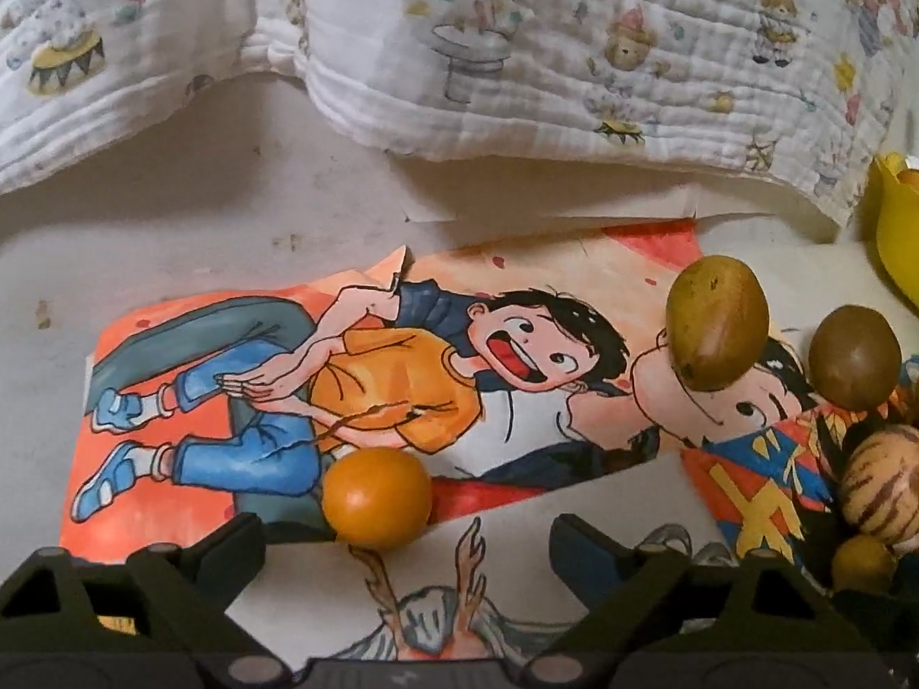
For a robot that picked up the orange at pixel (375, 504), which way would it carry it to reach the cartoon drawing at pixel (53, 32), left or right in the frame?
1) right 2) left
2

Is the width of the orange at pixel (375, 504) under 7 centimetres?
1) Yes 2) No
1

Which direction in the image, down or up, should the orange at pixel (375, 504) be moved toward the cartoon drawing at pixel (53, 32)?
1) up 2) down
1

